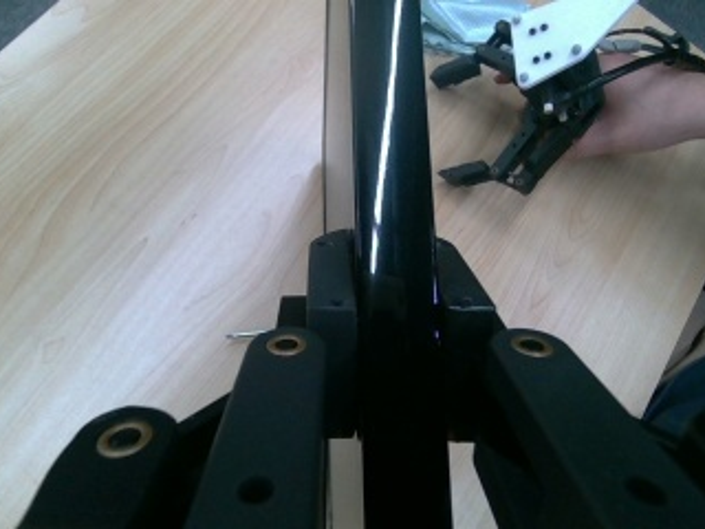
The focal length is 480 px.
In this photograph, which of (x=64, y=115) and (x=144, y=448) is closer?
(x=144, y=448)

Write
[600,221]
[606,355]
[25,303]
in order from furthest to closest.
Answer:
[600,221] → [606,355] → [25,303]

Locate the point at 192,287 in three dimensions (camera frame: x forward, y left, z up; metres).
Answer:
(0.357, 0.121, -0.017)

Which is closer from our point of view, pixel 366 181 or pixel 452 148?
pixel 366 181

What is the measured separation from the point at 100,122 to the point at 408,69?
1.174 ft

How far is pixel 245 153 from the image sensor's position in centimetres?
38.8

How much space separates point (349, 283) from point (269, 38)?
38.8 cm

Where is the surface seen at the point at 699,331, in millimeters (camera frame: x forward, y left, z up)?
(478, -337, -65)

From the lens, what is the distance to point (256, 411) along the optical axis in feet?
0.201

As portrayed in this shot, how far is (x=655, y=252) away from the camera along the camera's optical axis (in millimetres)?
449

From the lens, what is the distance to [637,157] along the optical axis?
46.6cm

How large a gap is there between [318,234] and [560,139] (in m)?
0.196

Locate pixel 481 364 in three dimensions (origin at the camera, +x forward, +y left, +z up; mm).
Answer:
(83, -22, -17)

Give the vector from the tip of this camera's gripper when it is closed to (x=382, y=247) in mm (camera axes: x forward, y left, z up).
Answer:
(-27, -1, 5)

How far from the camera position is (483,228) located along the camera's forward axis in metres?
0.417

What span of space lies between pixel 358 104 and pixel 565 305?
0.380 metres

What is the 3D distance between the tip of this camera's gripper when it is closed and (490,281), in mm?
317

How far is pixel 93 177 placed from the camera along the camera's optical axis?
0.359 metres

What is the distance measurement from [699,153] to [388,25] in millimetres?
518

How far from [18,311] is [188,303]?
0.118 meters

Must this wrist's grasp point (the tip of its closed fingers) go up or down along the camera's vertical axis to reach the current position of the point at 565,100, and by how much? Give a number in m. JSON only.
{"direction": "up", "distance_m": 0.115}

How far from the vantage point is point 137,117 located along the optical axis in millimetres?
376

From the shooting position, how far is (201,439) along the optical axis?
6.9 centimetres

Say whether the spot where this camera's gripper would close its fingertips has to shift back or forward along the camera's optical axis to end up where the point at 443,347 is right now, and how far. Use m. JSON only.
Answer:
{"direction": "back", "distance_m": 0.028}

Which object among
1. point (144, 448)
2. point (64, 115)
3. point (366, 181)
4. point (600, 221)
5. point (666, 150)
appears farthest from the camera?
point (666, 150)

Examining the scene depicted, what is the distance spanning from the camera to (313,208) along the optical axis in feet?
1.278
